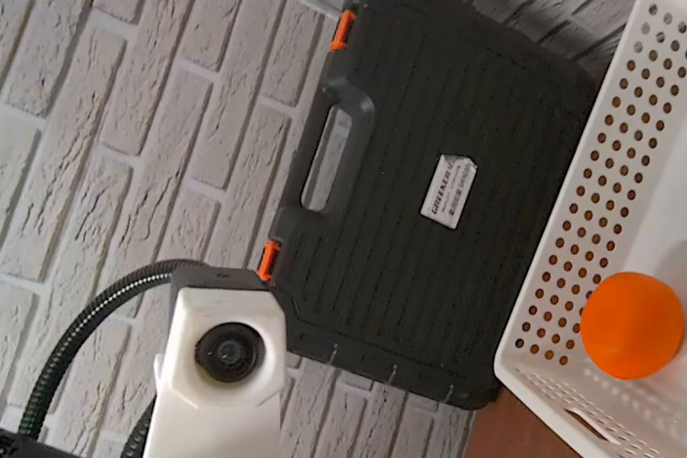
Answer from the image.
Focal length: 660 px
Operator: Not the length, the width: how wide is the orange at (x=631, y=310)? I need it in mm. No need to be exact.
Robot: 72 mm
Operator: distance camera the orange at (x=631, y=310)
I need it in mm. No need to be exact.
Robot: 470 mm
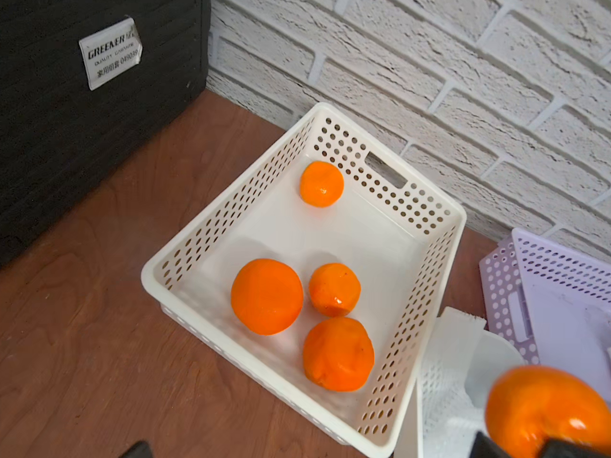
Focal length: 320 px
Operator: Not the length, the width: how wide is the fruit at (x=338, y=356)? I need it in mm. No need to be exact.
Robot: 71 mm
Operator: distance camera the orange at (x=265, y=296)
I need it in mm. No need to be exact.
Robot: 321 mm
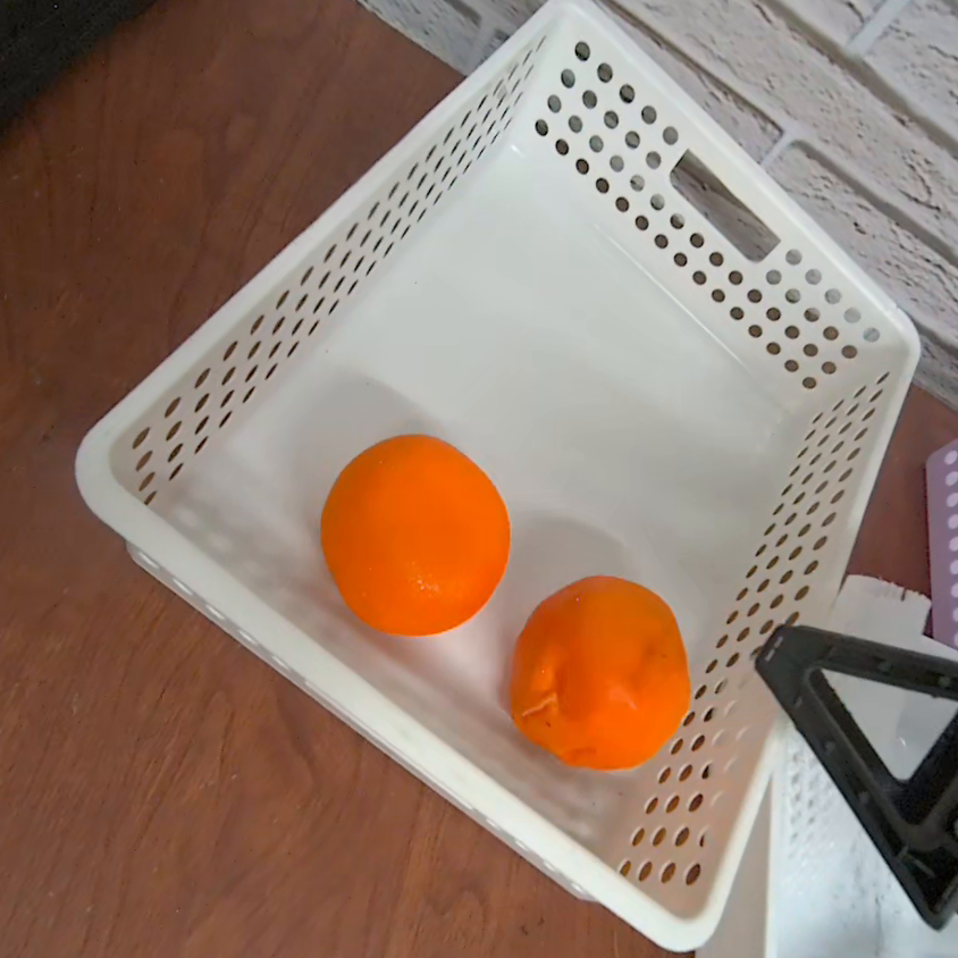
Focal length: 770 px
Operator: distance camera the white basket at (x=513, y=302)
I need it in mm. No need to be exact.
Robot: 419 mm
